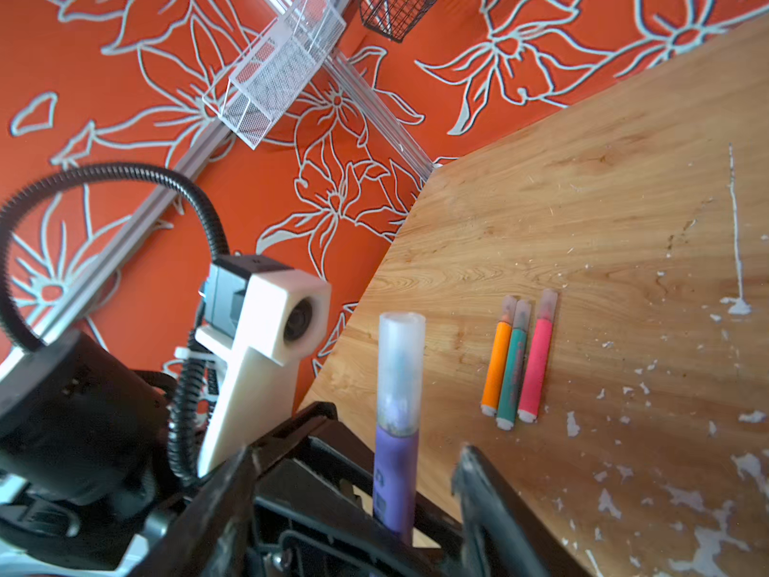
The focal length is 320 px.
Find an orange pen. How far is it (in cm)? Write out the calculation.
Pixel: (503, 331)
Edges: (487, 415), (511, 296)
Apparent size = √((511 - 487)² + (415 - 296)²) = 121 px
Physical size ≈ 13.6 cm
Distance from the camera = focal length · physical size / apparent size = 320 · 13.6 / 121 = 36.0 cm
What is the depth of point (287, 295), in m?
0.112
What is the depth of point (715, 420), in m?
0.211
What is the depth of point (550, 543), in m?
0.061
